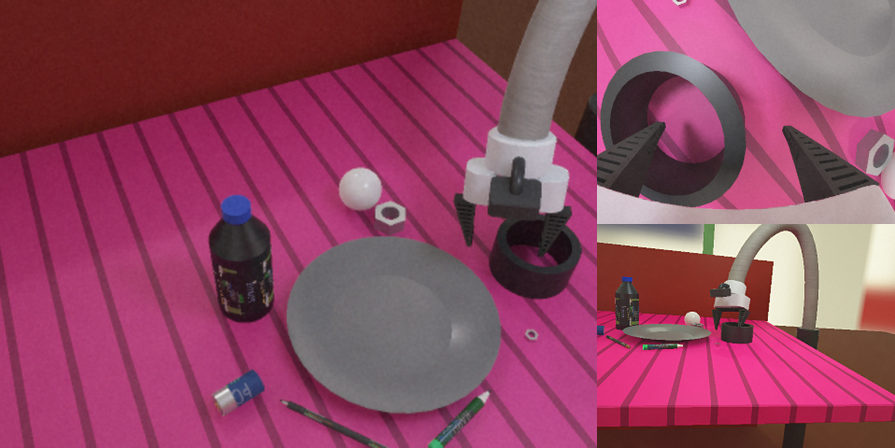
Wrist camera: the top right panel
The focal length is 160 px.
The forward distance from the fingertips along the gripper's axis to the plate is 43mm.
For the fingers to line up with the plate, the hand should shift 85mm to the right.
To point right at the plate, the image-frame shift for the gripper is up.
